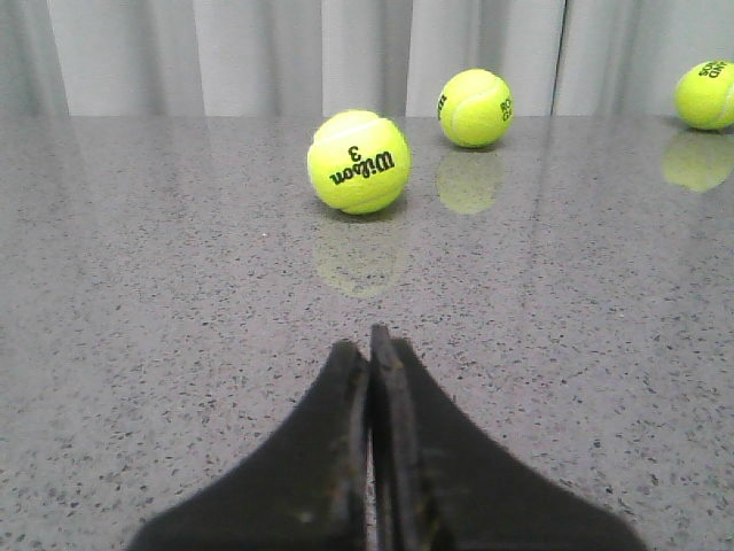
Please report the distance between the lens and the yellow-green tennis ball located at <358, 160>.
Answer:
It's about 36.5 centimeters away.
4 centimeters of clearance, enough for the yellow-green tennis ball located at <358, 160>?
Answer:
no
